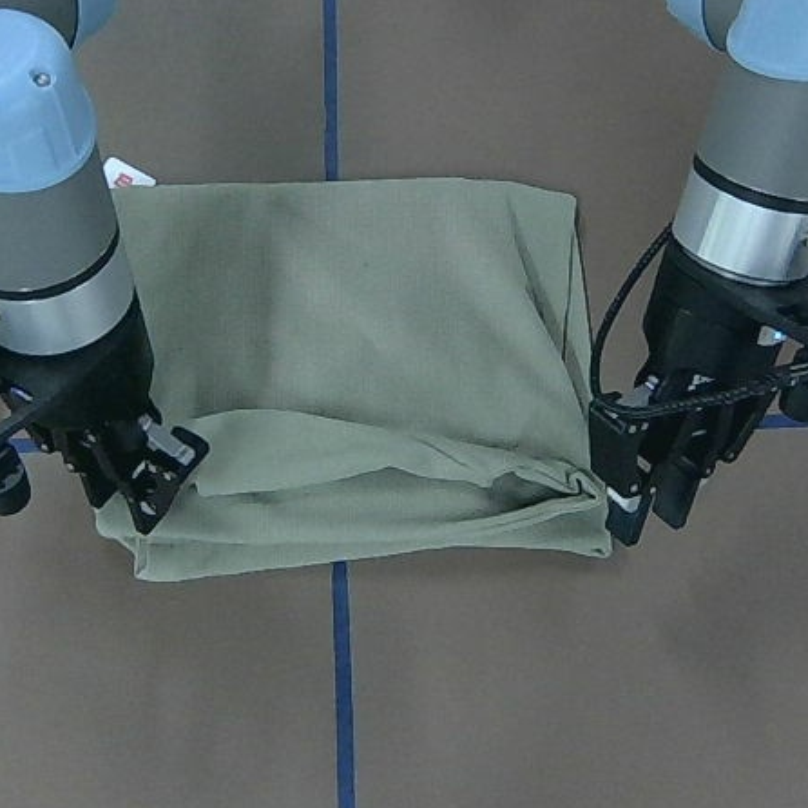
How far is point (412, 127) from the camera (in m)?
0.94
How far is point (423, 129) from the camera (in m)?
0.94
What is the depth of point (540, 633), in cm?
78.3
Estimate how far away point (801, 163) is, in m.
0.60
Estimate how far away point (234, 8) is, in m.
0.97
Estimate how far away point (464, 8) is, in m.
0.98
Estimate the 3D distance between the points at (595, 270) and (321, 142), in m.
0.22
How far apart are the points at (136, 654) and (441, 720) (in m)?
0.19
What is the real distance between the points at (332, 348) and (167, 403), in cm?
11.4
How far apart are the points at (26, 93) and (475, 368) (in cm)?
39.6
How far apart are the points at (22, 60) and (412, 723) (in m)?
0.46
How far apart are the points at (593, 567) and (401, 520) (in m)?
0.13
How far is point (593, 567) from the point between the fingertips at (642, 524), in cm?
7.7
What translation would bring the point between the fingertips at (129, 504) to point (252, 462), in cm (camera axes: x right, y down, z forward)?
7.1, -2.1, 2.5
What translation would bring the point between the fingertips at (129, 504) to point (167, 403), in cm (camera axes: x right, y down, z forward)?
0.9, -5.4, 7.1
